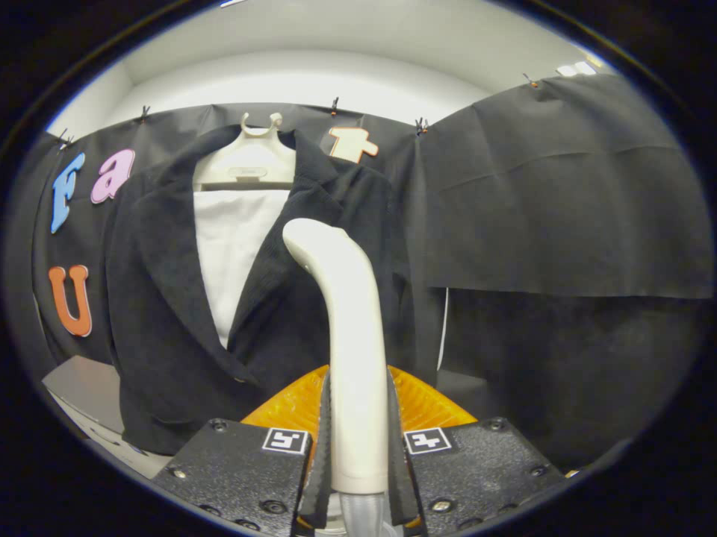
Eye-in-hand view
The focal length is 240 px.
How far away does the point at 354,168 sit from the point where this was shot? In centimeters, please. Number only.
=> 25.8
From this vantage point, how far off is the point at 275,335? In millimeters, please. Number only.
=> 195
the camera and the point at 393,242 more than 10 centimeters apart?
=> yes
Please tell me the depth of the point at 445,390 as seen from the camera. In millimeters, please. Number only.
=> 738
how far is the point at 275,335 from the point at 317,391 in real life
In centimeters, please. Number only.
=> 10.8
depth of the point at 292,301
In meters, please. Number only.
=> 0.203
